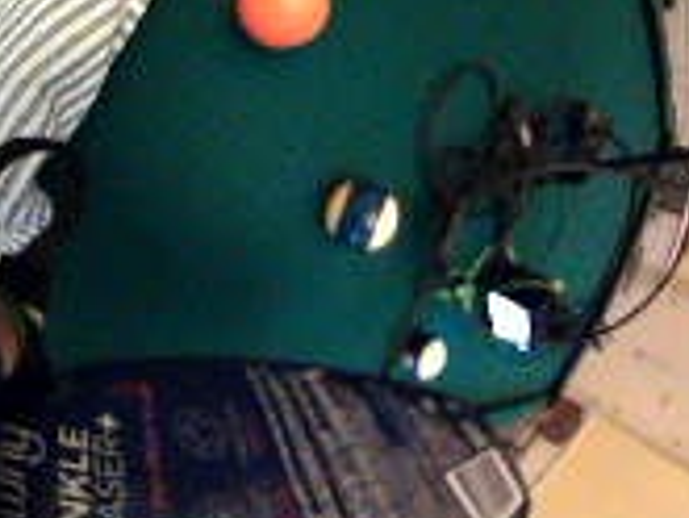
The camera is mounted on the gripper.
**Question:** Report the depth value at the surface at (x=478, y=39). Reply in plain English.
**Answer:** Close to 26.9cm.

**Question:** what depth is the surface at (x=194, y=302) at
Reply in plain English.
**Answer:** Close to 23.2cm.

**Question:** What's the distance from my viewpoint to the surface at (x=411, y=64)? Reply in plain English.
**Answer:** It's roughly 24.3cm from the lens.

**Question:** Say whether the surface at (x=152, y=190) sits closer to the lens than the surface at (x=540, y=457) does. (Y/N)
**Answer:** Y

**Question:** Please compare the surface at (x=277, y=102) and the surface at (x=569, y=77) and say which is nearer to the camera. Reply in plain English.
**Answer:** It's the surface at (x=277, y=102).

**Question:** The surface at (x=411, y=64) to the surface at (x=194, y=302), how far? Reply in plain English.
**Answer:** Around 27.1cm, point to point.

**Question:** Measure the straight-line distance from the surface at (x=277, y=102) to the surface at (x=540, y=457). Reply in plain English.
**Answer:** Estimated: 221.8cm.

